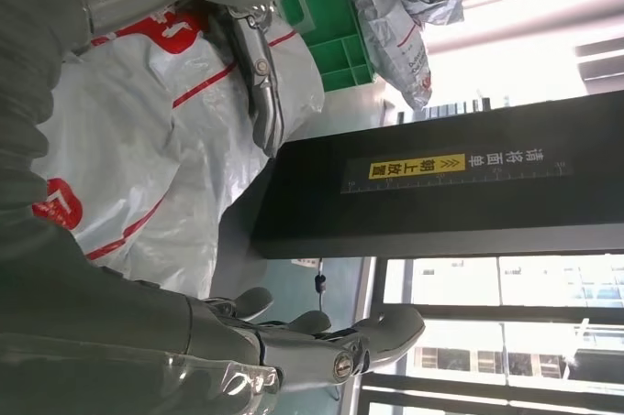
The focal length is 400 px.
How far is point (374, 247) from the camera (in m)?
0.369
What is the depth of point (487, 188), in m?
0.340
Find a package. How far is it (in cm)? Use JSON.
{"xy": [390, 27], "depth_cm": 51.5}
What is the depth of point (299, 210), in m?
0.406
